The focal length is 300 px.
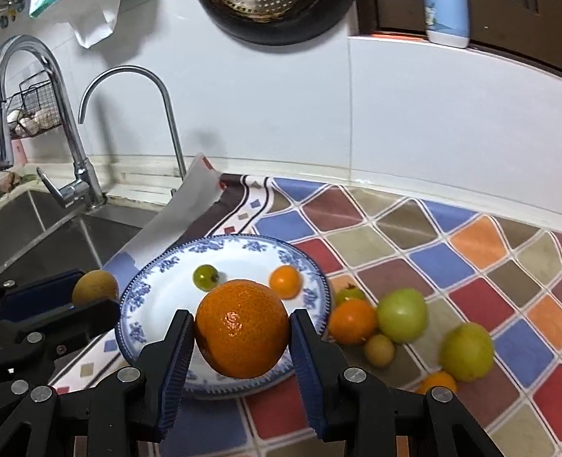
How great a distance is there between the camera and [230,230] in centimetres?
42.0

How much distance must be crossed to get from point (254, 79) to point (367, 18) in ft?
0.639

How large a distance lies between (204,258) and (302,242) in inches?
4.90

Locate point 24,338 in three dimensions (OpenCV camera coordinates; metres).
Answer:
(-0.101, 0.045, 0.083)

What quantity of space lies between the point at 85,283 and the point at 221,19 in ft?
1.227

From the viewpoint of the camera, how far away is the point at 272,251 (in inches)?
14.26

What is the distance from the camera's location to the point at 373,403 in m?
0.066

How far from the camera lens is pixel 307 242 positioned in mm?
389

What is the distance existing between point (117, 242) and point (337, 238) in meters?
0.348

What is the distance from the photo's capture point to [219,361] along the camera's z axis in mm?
106

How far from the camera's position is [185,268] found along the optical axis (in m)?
0.345

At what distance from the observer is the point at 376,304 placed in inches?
11.69

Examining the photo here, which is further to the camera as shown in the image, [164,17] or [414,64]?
[164,17]

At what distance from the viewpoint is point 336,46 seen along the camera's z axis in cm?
33.7

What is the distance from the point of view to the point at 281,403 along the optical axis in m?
0.212

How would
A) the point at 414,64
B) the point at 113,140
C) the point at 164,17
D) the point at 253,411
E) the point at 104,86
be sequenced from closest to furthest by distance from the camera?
the point at 253,411, the point at 414,64, the point at 164,17, the point at 104,86, the point at 113,140

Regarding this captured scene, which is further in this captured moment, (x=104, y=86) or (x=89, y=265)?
(x=104, y=86)

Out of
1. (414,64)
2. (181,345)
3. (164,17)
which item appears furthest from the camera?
(164,17)

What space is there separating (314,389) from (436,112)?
1.234 feet

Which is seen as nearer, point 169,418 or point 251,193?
point 169,418

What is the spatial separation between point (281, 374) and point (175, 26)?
49.4cm

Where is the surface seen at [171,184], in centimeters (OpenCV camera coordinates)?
(-20.6, -8.5, 54.8)

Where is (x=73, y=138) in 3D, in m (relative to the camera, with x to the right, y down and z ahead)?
(-0.397, -0.180, 0.471)
